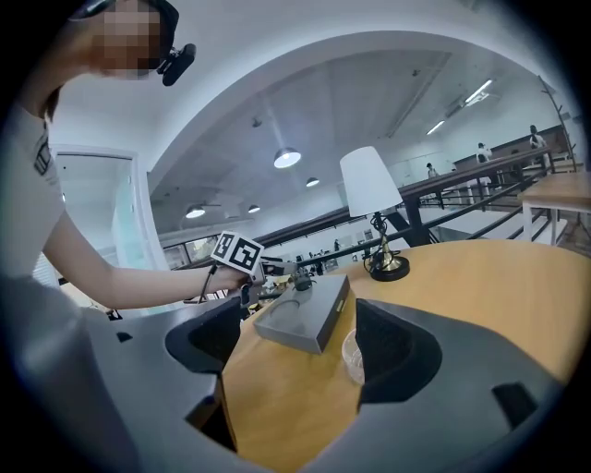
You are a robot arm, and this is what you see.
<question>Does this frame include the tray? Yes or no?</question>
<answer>yes</answer>
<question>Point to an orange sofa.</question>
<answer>I can't spot any orange sofa.</answer>
